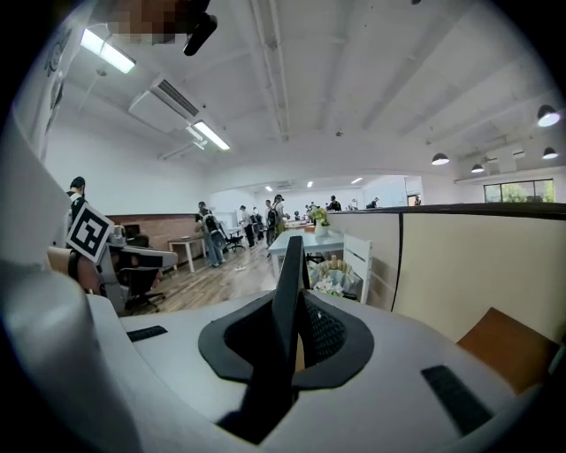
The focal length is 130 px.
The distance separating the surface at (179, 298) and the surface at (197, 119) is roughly 3.03 meters.
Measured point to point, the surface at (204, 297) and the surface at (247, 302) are 2.18 meters apart.
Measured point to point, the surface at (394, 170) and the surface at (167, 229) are 6.66 meters apart.
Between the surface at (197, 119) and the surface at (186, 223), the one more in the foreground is the surface at (197, 119).
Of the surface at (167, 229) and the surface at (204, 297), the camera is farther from the surface at (167, 229).
